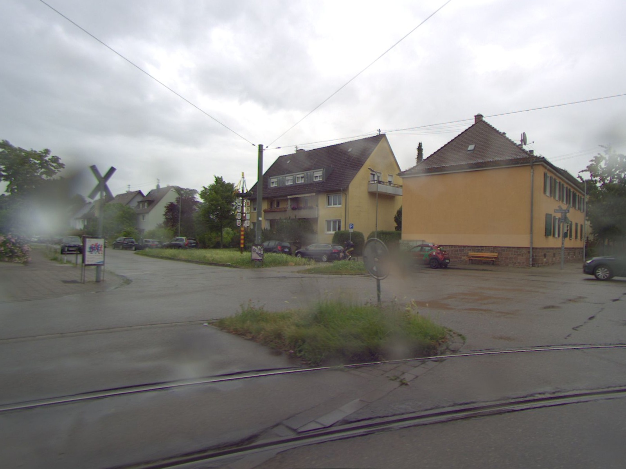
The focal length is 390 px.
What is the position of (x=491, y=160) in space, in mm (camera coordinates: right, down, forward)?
(12367, -4927, 26009)

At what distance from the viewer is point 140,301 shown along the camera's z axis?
9.05m

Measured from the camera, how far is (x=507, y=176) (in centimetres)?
2549

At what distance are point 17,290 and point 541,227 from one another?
90.3 feet

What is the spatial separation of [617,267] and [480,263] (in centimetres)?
935

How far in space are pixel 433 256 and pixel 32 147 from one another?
177 feet

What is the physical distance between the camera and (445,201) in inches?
1123

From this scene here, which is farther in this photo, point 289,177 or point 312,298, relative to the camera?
point 289,177

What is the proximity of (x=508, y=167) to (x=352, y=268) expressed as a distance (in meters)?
15.0

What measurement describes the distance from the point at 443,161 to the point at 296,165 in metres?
25.1

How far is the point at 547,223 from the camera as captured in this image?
25.5 m

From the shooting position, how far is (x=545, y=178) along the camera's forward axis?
26296 mm

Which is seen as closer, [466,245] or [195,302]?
[195,302]

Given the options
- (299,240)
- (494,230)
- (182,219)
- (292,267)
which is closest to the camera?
(292,267)

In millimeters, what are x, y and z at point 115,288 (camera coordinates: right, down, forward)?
(-5845, 1539, 11851)

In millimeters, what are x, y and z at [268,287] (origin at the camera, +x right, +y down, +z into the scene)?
(-1289, 1492, 11305)

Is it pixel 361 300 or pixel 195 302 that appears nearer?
pixel 361 300

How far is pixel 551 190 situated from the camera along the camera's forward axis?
27.2m

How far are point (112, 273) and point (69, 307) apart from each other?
895cm

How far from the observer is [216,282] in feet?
42.7

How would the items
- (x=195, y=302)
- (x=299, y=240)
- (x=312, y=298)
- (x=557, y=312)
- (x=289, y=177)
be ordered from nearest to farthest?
(x=312, y=298) → (x=557, y=312) → (x=195, y=302) → (x=299, y=240) → (x=289, y=177)

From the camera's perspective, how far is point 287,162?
174 feet

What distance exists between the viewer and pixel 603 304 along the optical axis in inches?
335
